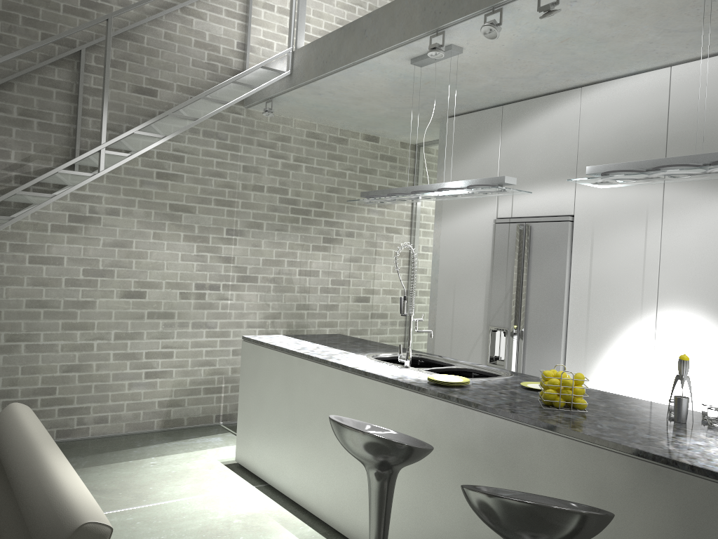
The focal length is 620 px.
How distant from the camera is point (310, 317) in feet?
21.0

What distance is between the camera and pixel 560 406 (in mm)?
2728

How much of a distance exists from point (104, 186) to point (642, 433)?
14.6ft

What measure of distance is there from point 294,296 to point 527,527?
4684 mm

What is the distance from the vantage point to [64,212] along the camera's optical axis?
501cm

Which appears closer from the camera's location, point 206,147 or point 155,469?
point 155,469

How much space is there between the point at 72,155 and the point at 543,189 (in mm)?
3774

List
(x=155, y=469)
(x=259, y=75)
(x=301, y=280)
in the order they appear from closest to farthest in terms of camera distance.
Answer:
1. (x=155, y=469)
2. (x=259, y=75)
3. (x=301, y=280)

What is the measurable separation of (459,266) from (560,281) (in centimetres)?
111

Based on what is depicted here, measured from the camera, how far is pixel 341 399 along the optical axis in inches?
143

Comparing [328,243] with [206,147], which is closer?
[206,147]

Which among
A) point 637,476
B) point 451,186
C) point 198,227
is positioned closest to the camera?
point 637,476

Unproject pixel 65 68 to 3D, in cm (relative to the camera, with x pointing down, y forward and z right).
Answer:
(-161, 498, -235)

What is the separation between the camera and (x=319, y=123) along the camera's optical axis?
20.9 ft

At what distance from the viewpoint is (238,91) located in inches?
201

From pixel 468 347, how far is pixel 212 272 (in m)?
2.43

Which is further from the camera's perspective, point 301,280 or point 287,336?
point 301,280

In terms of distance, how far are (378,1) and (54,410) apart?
515 centimetres

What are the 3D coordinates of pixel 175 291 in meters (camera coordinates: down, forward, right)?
(0.20, 5.56, -1.64)

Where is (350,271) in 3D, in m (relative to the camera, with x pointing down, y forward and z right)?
(0.02, 6.66, -0.09)

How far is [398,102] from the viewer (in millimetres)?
5408

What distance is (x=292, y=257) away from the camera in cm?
624

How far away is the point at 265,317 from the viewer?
20.0ft
